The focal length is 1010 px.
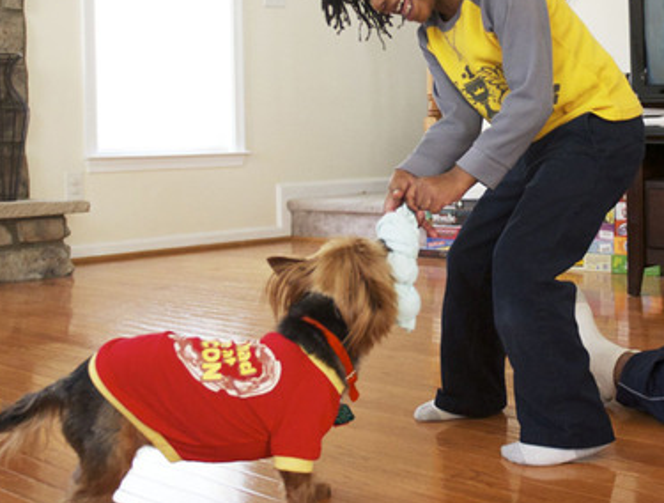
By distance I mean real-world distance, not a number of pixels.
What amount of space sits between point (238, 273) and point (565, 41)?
2760 mm

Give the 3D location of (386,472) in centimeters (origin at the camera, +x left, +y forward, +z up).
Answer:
(-9, 173, -38)

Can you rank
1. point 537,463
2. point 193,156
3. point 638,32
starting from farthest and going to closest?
point 193,156 > point 638,32 > point 537,463

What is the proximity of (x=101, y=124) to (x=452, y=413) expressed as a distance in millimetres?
3407

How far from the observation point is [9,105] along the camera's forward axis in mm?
4422

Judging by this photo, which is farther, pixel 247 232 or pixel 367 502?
pixel 247 232

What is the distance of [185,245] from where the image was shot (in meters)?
5.32

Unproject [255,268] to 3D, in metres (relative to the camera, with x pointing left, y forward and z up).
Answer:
(0.34, 4.50, -0.07)

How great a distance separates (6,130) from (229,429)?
3363 millimetres

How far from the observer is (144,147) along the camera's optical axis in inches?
204

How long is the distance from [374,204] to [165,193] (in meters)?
1.08

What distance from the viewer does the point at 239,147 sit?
5.55m

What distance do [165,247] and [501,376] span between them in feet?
11.2

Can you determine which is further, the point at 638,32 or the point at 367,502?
the point at 638,32

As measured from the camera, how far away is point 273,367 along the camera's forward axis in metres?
1.39

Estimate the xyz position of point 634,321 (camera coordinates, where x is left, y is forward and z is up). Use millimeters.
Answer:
(-912, 2995, -211)

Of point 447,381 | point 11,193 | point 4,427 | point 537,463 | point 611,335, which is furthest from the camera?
point 11,193

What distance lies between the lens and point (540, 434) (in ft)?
5.68

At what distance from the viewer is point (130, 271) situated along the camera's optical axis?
14.8 feet

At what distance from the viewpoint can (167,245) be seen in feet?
17.2

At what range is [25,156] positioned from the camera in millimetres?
4642

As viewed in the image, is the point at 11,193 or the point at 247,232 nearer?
the point at 11,193

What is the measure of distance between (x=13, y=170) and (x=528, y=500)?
340 cm
